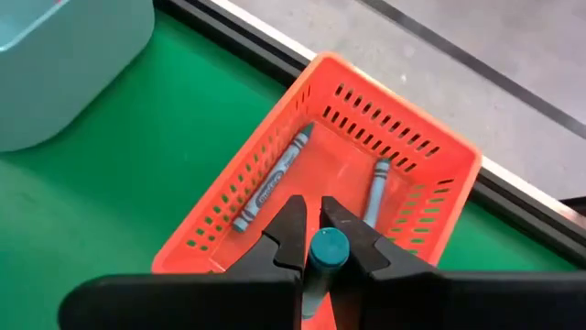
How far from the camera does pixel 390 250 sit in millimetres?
68

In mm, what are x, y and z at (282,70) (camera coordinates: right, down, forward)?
(-6, -67, 218)

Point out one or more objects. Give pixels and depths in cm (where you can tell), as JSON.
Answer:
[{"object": "blue crayon", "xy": [327, 249]}, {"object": "orange basket", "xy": [439, 174], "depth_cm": 18.7}]

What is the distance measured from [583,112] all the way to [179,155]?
1826 mm

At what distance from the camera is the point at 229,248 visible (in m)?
0.19

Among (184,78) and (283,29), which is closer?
(184,78)

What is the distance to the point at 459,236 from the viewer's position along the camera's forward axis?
21.0cm

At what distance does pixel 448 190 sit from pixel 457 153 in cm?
2.2

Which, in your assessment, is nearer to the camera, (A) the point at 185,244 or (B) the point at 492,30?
(A) the point at 185,244

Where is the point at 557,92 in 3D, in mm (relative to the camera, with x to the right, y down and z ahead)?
(1233, -324, 1364)

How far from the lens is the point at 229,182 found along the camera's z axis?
15.0 centimetres

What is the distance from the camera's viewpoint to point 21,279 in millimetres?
170

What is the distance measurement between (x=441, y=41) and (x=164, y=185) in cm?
152.3

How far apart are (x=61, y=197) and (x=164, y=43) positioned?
13.0cm

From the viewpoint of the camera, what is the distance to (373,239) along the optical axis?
7.3 cm

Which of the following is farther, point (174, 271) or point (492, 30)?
point (492, 30)

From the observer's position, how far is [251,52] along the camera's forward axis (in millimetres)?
221

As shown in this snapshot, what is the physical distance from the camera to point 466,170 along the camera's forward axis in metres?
0.17
